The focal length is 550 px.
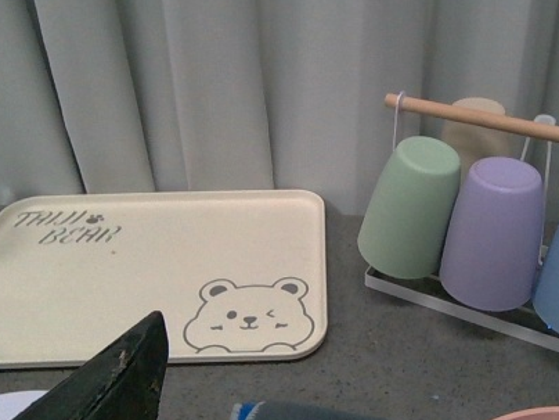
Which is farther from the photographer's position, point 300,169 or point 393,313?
point 300,169

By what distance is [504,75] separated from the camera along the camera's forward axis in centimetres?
56.6

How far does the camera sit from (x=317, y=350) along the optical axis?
0.479 meters

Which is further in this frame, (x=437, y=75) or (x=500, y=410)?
(x=437, y=75)

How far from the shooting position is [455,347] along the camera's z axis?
470mm

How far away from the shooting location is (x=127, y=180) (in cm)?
68.6

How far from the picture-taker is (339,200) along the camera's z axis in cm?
66.7

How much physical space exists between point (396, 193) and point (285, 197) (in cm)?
25.6

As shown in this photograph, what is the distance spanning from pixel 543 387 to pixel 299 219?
323 mm

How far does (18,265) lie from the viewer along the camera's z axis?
61.8 cm

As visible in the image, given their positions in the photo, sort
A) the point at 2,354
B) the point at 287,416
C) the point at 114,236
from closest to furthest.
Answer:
the point at 287,416
the point at 2,354
the point at 114,236

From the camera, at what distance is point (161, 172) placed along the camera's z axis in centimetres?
69.7

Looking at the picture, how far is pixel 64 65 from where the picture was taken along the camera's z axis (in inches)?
23.39

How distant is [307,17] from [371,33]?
0.069m

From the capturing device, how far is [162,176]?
70.1 cm

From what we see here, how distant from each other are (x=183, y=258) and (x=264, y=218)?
109 millimetres

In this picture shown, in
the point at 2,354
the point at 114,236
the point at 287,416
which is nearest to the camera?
the point at 287,416

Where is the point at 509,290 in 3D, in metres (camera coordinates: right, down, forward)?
(0.182, 0.064, 0.421)

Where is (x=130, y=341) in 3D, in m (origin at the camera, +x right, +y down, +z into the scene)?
(-0.024, 0.021, 0.091)

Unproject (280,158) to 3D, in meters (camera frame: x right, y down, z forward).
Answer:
(0.002, -0.062, 0.667)

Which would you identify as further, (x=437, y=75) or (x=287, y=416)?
(x=437, y=75)

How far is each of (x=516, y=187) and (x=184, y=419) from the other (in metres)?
0.302

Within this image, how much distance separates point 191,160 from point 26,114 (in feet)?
0.618
